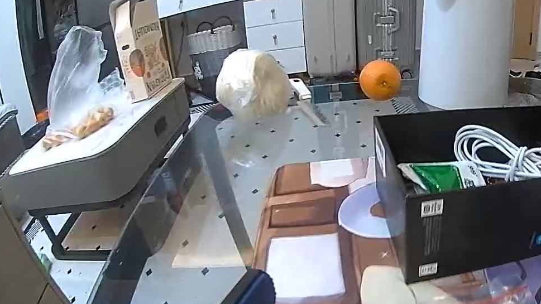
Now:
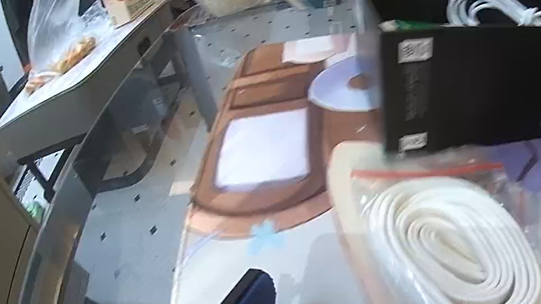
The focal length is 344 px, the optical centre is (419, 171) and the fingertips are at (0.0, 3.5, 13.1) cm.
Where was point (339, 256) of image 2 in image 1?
out of view
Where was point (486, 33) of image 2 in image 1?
[484, 190]
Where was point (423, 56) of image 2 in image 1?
[437, 212]
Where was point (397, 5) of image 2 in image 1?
[410, 143]
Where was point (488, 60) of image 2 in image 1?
[487, 209]
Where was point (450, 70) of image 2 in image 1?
[457, 220]
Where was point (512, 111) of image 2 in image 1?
[505, 242]
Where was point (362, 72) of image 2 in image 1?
[381, 200]
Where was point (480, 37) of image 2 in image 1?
[480, 194]
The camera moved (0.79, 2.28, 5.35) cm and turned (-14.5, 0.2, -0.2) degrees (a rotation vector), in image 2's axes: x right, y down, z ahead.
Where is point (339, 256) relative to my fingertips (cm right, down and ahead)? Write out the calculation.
Same point in image 1: out of view, so can't triangulate
Depth by eye ≈ 14.2 cm
Right of the camera ≈ -3.5 cm
Down from the camera ≈ 3.7 cm
From the fingertips = (right, down, depth) - fingertips = (-3.5, 3.7, 14.2) - (0.0, 3.5, 13.1) = (-3.5, 0.2, 1.1) cm
Between the fingers? maybe
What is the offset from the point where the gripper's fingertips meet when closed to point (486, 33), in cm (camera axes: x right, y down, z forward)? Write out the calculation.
Same point in image 1: (484, 190)
Lens distortion: too large to triangulate
Depth by eye ≈ 14.0 cm
Right of the camera ≈ 2.9 cm
Down from the camera ≈ -6.0 cm
From the fingertips = (right, down, depth) - fingertips = (2.9, -6.0, 14.0) - (0.0, 3.5, 13.1) = (2.9, -9.5, 0.9) cm
Between the fingers? no
